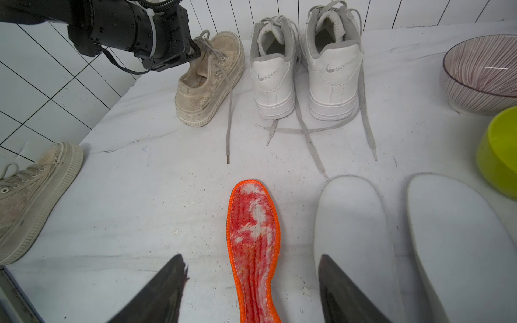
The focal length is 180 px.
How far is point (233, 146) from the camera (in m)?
0.355
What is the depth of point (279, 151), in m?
0.320
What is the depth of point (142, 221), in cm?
32.1
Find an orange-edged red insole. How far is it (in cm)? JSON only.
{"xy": [252, 246], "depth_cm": 23.4}
